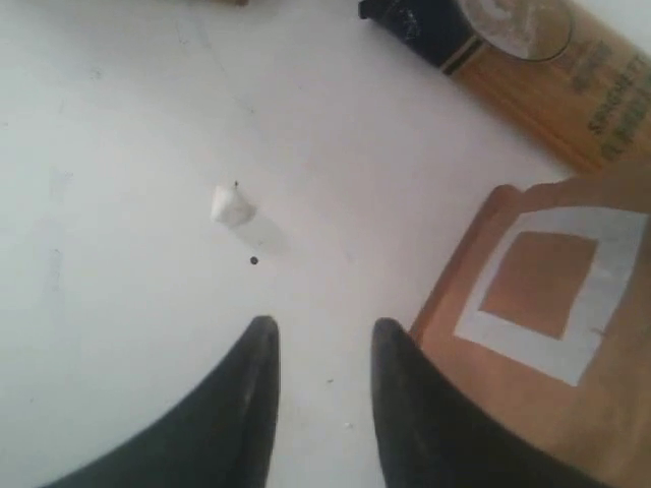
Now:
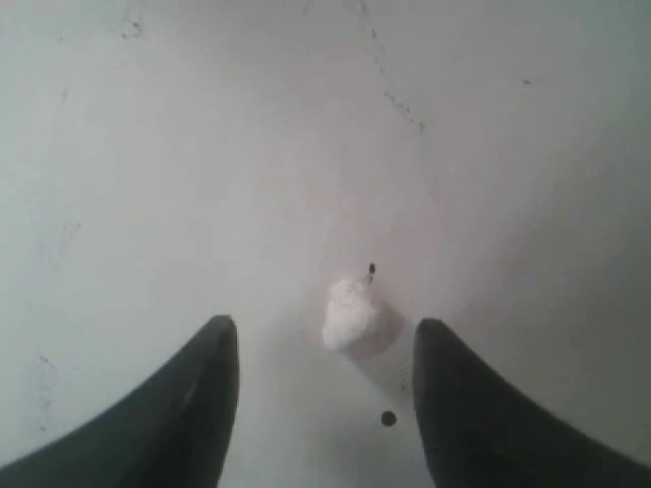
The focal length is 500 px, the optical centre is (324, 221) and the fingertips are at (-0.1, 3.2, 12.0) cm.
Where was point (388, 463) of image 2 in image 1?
[256, 284]
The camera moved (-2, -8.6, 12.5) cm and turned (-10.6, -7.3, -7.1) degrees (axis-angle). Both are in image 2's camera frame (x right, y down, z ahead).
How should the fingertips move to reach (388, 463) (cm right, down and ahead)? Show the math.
Same point in image 1: (256, 284)
Lens distortion: small
Without the rotation = (256, 284) rotated by (10.6, 7.3, 7.1) degrees = (319, 186)
Disparity in y = 186 - 463 = -277 px
Pixels from centre = 186 - 221 = -35 px
Depth = (focal length * move down - pixels from centre * move ahead) / disparity = (500 * (-8.6) - (-35) * 12.5) / (-277) = (-4300 - (-437.5)) / (-277) = -3862.5 / (-277) = 13.9 cm
Right of the camera: about 1.7 cm
Down from the camera: about 6.6 cm
Offset = (right, down, depth) - fingertips = (1.7, 6.6, 13.9) - (-0.1, 3.2, 12.0) = (1.8, 3.4, 1.9) cm
Would the fingertips close on that exact spot? no
